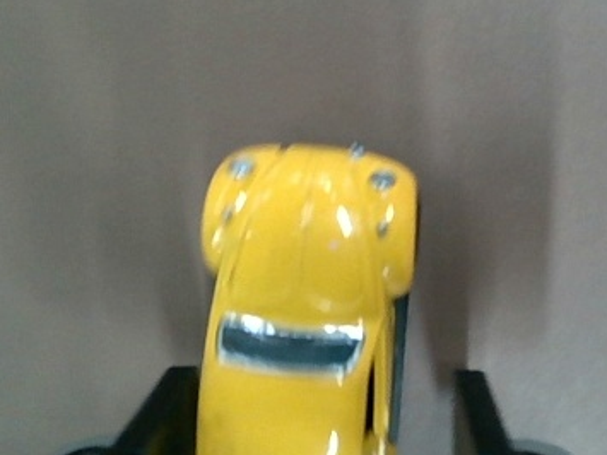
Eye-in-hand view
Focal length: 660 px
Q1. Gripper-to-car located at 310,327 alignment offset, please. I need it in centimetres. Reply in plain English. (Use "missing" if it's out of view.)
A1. Just 0.2 centimetres left and 3.2 centimetres up.

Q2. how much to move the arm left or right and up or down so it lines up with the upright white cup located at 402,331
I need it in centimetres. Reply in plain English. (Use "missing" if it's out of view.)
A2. missing

